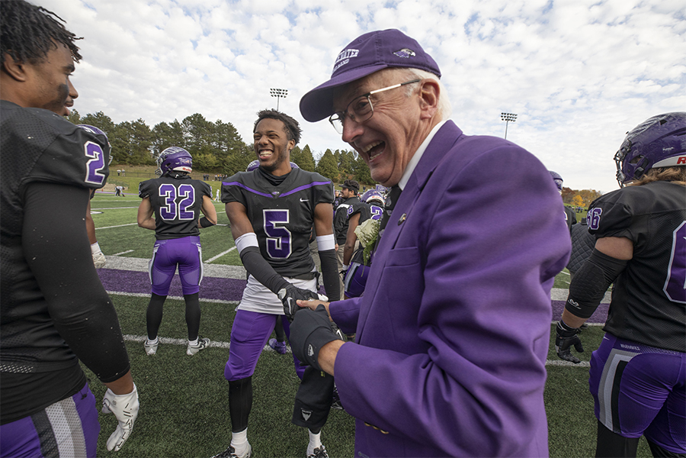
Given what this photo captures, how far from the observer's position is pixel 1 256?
3.54ft

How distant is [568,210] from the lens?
6320mm

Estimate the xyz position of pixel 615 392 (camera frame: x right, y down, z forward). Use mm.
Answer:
(1848, 1109, 1983)

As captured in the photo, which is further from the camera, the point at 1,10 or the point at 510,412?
the point at 1,10

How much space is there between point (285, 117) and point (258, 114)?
284mm

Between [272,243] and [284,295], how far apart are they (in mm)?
848

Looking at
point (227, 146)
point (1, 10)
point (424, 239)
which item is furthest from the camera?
point (227, 146)

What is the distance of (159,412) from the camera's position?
295 cm

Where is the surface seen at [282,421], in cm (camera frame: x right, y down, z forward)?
(-61, 195, 296)

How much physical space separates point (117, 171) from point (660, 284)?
69.3m

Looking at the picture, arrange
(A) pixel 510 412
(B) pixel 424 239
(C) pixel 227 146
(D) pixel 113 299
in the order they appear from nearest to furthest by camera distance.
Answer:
(A) pixel 510 412
(B) pixel 424 239
(D) pixel 113 299
(C) pixel 227 146

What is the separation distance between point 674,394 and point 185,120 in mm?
85426

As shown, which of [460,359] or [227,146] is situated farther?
[227,146]

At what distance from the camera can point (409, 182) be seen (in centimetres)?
108

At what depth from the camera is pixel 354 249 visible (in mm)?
5211

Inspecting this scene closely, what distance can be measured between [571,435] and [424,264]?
3.58 m

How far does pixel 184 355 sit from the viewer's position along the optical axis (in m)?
3.99

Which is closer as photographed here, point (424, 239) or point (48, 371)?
point (424, 239)

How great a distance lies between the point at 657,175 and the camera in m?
2.04

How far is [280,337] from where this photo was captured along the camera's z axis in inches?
174

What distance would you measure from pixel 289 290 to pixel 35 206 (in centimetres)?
145

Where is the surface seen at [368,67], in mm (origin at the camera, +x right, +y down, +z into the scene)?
(103, -652, 1183)

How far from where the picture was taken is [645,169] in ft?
6.86
